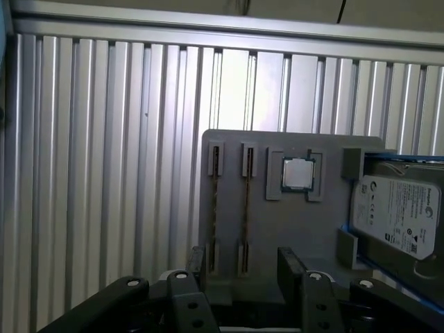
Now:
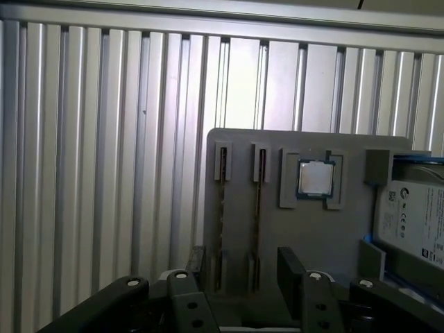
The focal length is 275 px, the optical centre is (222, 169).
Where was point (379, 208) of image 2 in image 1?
[354, 200]
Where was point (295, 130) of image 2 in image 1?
[281, 130]
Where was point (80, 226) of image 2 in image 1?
[89, 216]
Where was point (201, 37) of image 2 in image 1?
[197, 48]
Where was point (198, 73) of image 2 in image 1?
[194, 80]
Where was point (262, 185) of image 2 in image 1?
[250, 180]
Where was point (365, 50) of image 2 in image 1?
[343, 59]
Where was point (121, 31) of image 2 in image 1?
[126, 43]
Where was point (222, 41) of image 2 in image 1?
[215, 52]
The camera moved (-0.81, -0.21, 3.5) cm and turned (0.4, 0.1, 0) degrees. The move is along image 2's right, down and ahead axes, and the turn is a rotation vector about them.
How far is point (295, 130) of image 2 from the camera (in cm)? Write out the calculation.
Match in image 1: (281, 130)
Lens distortion: small
Without the rotation = (281, 130) rotated by (-0.4, -0.1, 0) degrees = (280, 132)
Shift in x = 280 − 295 = -15 px
Pixels from centre = 280 − 222 = 58 px
Depth = (focal length × move right − pixels from centre × move ahead) ÷ shift = (275 × (-0.81) − 58 × 3.5) ÷ (-15) = (-222.75 − 203) ÷ (-15) = -425.75 ÷ (-15) = 28.4 cm
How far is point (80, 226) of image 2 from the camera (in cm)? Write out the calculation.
Match in image 1: (89, 216)
Lens distortion: small
Without the rotation = (89, 216) rotated by (-0.4, -0.1, 0) degrees = (88, 218)
Shift in x = 88 − 80 = 8 px, too small to triangulate
Estimated depth ≈ 27.7 cm
